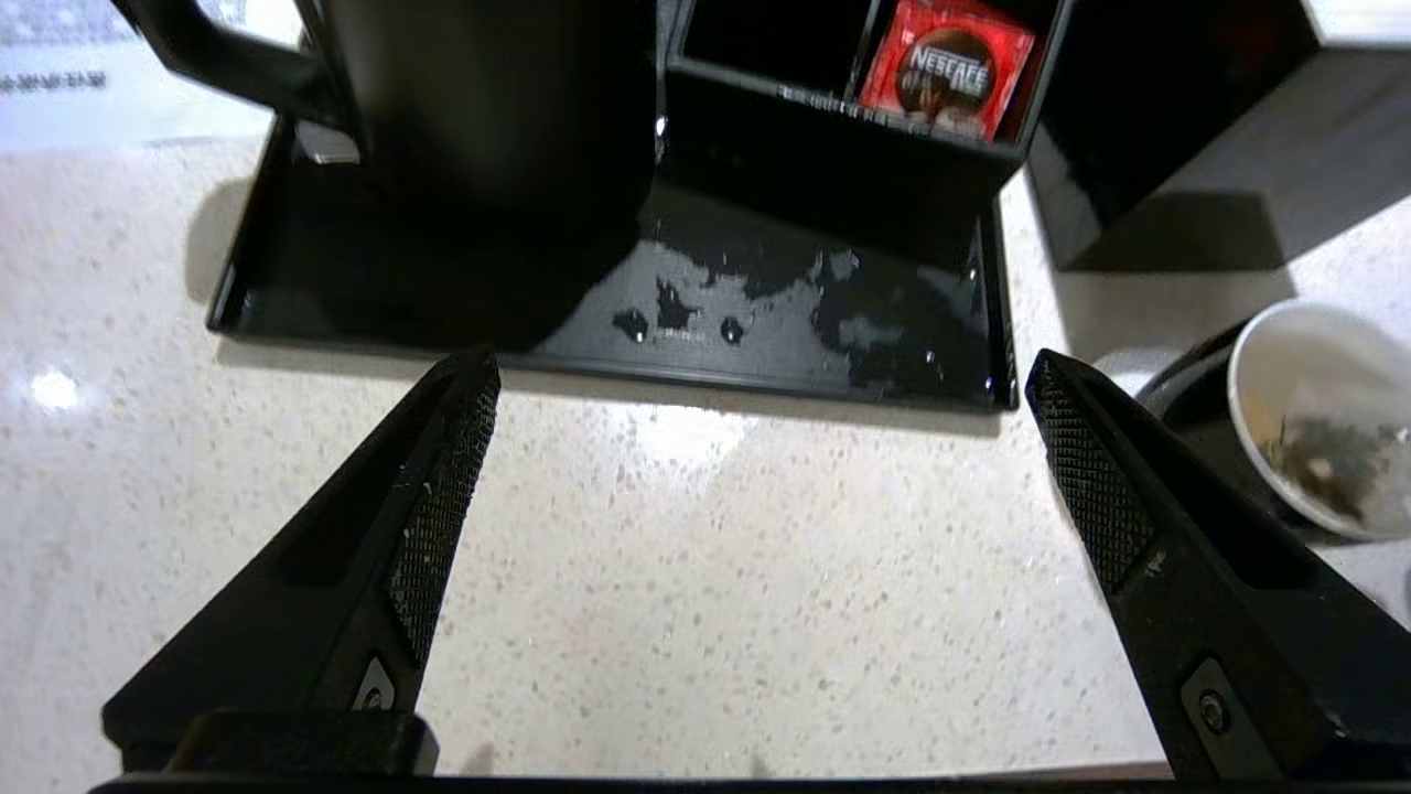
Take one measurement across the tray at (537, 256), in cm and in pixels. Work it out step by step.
Actual size ≈ 35.6 cm
Edges: (241, 227), (1008, 302)
Size in the image = √((1008 − 241)² + (302 − 227)²) = 771 px
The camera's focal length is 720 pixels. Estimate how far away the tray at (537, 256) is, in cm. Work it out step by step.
Distance = focal length × actual size ÷ size in the image = 720 × 35.6 ÷ 771 = 33.2 cm
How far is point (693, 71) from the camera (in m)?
0.311
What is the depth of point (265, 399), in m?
0.305
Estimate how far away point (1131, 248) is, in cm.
35.6
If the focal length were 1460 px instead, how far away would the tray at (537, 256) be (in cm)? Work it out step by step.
Distance = focal length × actual size ÷ size in the image = 1460 × 35.6 ÷ 771 = 67.4 cm
